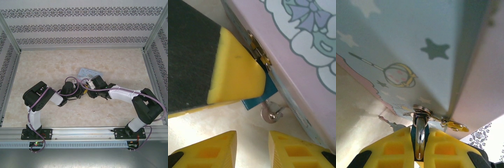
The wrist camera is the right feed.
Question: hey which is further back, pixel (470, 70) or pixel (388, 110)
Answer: Pixel (388, 110) is the farther one.

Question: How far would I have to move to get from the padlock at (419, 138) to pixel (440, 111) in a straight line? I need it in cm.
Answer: Around 2.2 cm.

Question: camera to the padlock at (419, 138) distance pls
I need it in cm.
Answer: Maybe 7.1 cm.

